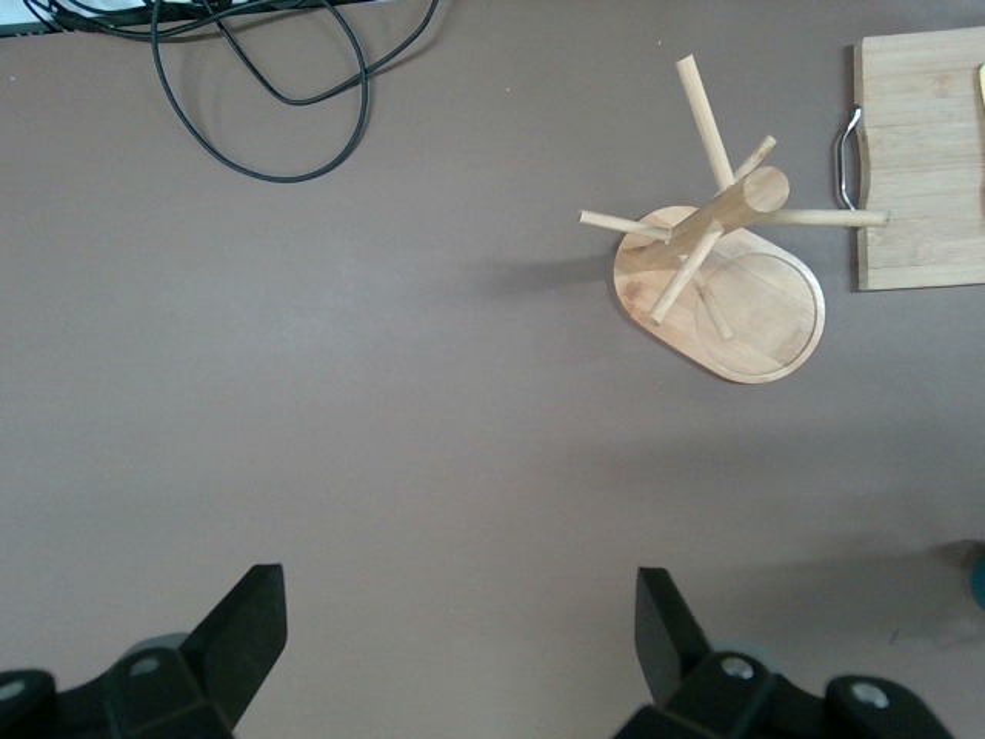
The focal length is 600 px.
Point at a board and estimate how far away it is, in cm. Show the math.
Location: (924, 154)
Edges: (918, 33), (918, 288)
Size in the image = 288 - 33 = 255 px
Actual size ≈ 23.9 cm
Depth = focal length × actual size / size in the image = 600 × 23.9 / 255 = 56.2 cm
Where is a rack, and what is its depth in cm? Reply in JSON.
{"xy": [724, 277], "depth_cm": 58.9}
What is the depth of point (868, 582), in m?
0.612
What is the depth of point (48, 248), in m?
0.625
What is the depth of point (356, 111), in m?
0.602
